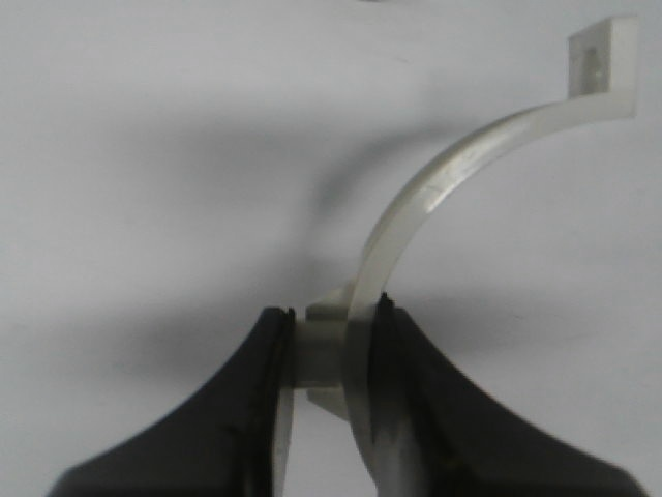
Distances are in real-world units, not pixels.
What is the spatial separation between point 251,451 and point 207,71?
0.143 meters

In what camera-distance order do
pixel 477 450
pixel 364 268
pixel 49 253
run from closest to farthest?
pixel 477 450
pixel 364 268
pixel 49 253

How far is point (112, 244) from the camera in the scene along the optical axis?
0.176 metres

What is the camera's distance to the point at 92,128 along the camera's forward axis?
17.2cm

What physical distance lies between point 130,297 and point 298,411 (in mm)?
75

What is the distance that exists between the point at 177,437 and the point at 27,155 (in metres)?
0.139

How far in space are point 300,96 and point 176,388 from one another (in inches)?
4.51

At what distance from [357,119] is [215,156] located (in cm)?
5.4

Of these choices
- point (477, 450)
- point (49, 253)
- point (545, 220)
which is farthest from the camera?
point (545, 220)

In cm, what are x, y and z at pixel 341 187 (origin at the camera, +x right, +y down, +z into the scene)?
(0.4, -1.4, 19.0)

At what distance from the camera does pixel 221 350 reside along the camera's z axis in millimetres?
186

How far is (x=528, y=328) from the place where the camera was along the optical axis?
208mm

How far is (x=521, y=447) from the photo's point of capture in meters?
0.068

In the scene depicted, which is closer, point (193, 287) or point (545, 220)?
point (193, 287)

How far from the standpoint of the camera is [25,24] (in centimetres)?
16.6

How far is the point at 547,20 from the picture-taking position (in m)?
0.200

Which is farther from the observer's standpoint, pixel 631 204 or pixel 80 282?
pixel 631 204

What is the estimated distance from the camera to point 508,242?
20.4 centimetres

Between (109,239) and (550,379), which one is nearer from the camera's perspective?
(109,239)

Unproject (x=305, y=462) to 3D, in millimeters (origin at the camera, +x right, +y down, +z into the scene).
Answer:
(-10, 90, 195)

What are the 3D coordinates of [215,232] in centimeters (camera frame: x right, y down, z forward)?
(-4.2, 0.2, 18.2)

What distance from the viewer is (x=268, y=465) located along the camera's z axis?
7.9 centimetres

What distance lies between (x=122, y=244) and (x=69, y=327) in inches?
1.31
